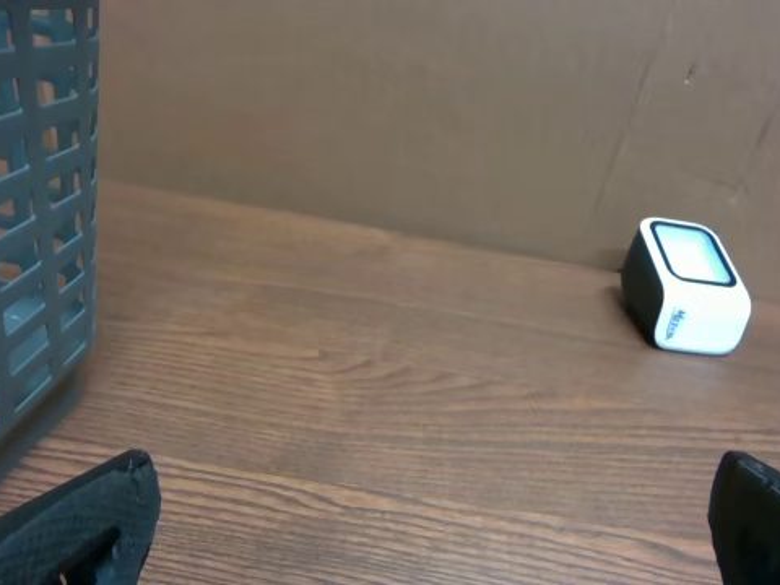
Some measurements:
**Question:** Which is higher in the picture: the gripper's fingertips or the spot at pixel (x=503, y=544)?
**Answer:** the gripper's fingertips

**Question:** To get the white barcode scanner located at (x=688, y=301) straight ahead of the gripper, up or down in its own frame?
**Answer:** down

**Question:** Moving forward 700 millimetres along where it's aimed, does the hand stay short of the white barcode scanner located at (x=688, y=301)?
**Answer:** no

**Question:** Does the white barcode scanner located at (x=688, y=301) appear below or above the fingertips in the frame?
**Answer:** above

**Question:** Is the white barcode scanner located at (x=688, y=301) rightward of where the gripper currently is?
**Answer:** yes

